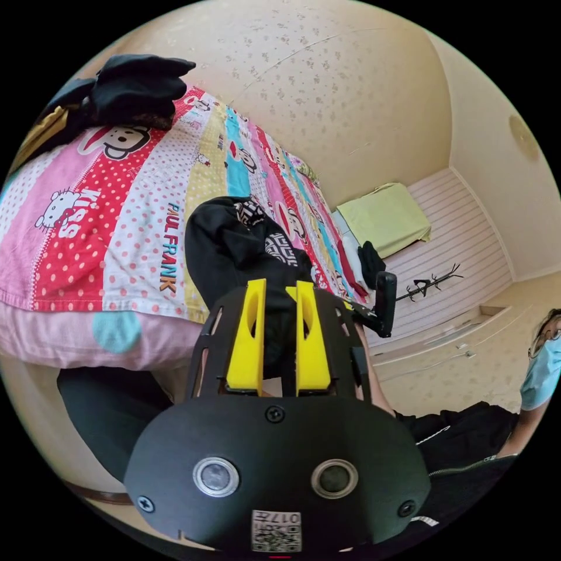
Of the point at column 321, row 245 and the point at column 377, row 244, which one is farther from the camera?
The point at column 377, row 244 is further.
Figure out whether the point at column 383, row 224 or the point at column 322, row 247 is nearer the camera.
The point at column 322, row 247 is the nearer one.
Give me the range from the camera to the point at column 170, row 218. I need it in metres. Roughly is fine.
Somewhere near 0.2 m.
